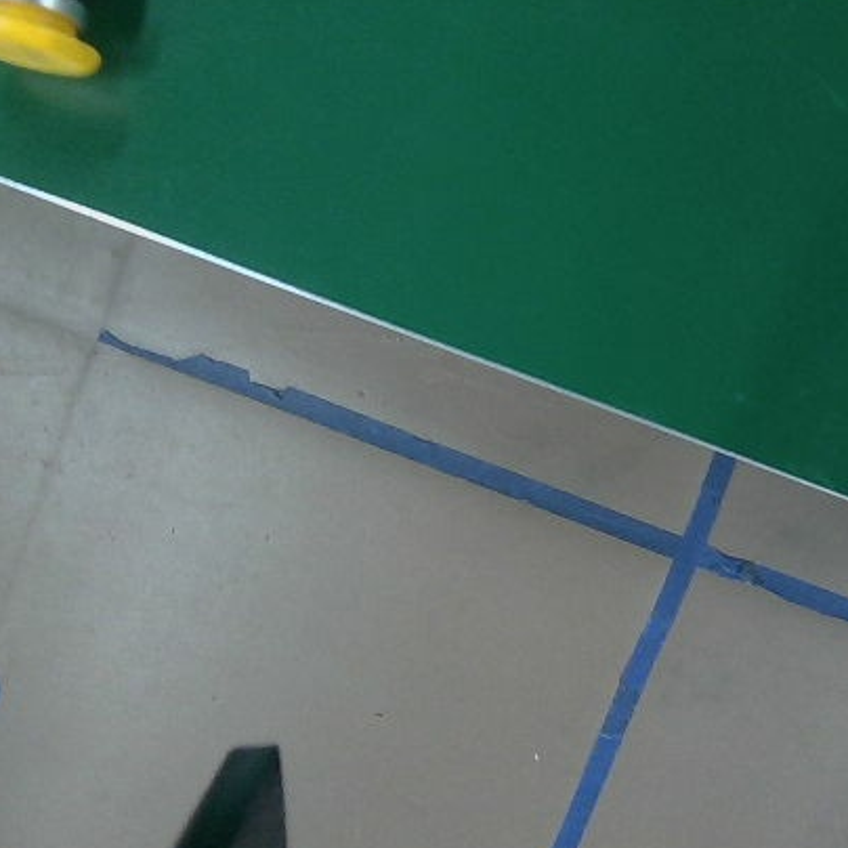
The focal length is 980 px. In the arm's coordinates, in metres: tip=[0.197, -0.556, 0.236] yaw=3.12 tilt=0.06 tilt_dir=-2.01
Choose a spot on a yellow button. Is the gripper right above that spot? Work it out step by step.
Yellow button: pixel (19, 32)
Spot straight below the gripper: (519, 518)
Gap right in the image ~ -0.147 m
Gap up in the image ~ 0.164 m
Image right, in the arm's axes = (cos(yaw), sin(yaw)) = (cos(3.12), sin(3.12)) = (-1.000, 0.022)
Image up, in the arm's axes = (-sin(yaw), cos(yaw)) = (-0.022, -1.000)
Move = gap right * image right + gap up * image up = -0.147 * (-1.000, 0.022) + 0.164 * (-0.022, -1.000) = (0.143, -0.167) m
Goal = tip + move = (0.197, -0.556) + (0.143, -0.167) = (0.340, -0.723) m
Distance to move = sqrt(0.143**2 + (-0.167)**2) = 0.220 m
Lined up (within 0.02 m)? 0.220 >= 0.02, so no
